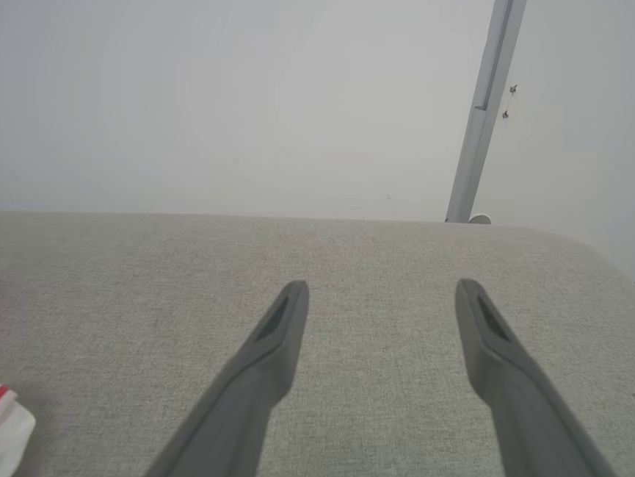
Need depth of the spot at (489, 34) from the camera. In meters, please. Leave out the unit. 0.463
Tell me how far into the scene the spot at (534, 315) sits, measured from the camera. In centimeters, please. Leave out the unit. 27.6
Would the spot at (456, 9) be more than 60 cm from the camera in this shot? no
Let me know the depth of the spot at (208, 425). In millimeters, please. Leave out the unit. 67
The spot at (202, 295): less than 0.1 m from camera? no
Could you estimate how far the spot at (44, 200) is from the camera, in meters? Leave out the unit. 0.569
